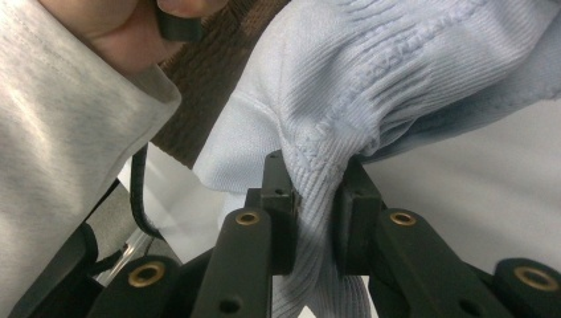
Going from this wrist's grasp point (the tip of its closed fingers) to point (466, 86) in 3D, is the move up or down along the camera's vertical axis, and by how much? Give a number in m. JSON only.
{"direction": "up", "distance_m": 0.028}

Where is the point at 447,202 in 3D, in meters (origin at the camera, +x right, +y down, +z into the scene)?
(0.121, 0.031, 0.206)

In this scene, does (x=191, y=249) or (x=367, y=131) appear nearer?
(x=367, y=131)

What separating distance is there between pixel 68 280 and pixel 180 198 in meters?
0.149

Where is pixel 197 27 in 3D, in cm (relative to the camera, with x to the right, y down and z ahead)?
(-4.8, -7.6, 16.6)

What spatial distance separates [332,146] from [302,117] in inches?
0.49

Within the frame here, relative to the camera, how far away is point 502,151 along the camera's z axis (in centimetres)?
20.5

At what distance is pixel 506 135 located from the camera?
0.683 ft

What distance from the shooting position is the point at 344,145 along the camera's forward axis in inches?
3.23

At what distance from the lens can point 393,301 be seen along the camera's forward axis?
0.065 metres

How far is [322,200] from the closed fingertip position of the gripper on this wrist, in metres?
0.032

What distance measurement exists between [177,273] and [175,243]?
28.7cm

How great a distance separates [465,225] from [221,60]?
0.838ft

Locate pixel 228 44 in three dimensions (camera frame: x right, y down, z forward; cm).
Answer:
(-5.2, -11.6, 29.1)

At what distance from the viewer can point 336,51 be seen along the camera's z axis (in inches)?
3.29

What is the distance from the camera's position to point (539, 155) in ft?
0.633

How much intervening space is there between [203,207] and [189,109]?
110mm

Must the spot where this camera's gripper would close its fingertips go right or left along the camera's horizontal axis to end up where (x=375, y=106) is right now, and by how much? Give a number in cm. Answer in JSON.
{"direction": "right", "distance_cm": 1.9}

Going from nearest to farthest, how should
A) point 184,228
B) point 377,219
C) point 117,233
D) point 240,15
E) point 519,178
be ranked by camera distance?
point 377,219 → point 519,178 → point 240,15 → point 184,228 → point 117,233

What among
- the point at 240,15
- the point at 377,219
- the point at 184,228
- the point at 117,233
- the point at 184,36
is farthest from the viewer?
the point at 117,233

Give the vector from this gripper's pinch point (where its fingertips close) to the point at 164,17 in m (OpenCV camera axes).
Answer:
(-0.073, -0.084, 0.046)

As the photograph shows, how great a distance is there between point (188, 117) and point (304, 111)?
23.5 centimetres

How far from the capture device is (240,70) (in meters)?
0.312

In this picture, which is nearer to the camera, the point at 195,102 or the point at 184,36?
the point at 184,36

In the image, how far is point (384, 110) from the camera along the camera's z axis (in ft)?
0.273

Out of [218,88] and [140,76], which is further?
[218,88]

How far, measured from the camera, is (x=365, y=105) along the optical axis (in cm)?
8.3
